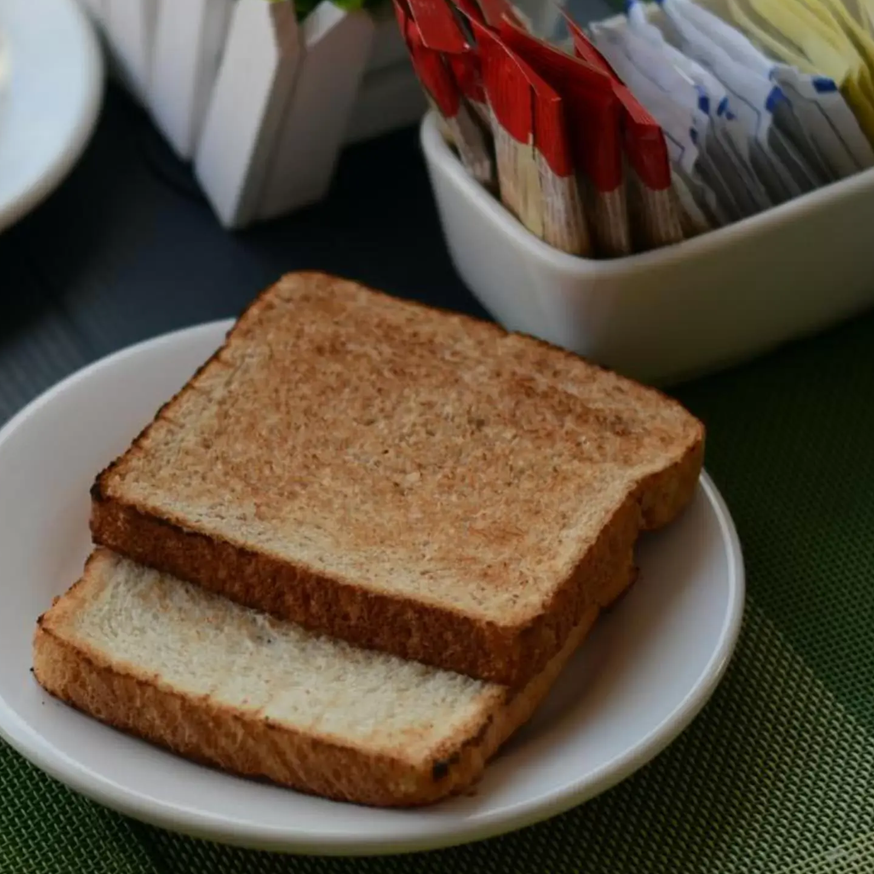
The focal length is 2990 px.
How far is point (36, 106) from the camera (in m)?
0.743
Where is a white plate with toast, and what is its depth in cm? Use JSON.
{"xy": [181, 795], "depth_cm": 57.4}
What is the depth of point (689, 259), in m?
0.657
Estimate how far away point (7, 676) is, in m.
0.599
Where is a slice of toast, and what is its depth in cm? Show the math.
Location: (401, 481)
Edge pixels: (118, 459), (690, 497)
Span in the image = √((690 − 118)² + (497 − 459)²) = 573 px
True span ≈ 12.1 cm
Depth = focal length × true span ÷ span in the image = 2990 × 12.1 ÷ 573 = 63.1 cm
